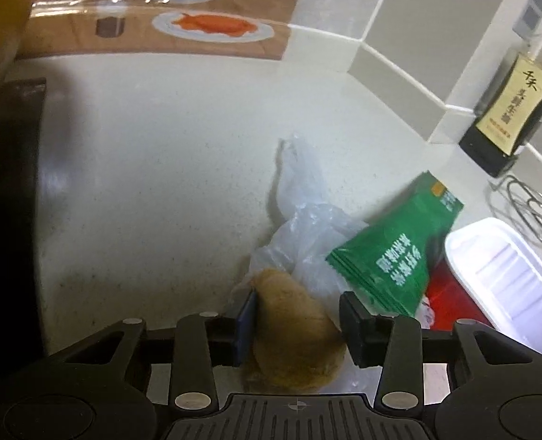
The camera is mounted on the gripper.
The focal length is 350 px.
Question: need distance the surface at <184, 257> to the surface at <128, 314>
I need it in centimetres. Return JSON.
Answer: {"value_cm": 4.9}

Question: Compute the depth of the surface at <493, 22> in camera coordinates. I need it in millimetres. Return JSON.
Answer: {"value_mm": 323}

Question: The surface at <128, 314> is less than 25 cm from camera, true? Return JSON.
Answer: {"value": true}

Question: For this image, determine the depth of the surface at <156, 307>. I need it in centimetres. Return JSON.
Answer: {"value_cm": 16.9}

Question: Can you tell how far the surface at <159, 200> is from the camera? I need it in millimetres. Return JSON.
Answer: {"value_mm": 221}

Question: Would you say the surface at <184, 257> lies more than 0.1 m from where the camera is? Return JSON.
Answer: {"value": true}

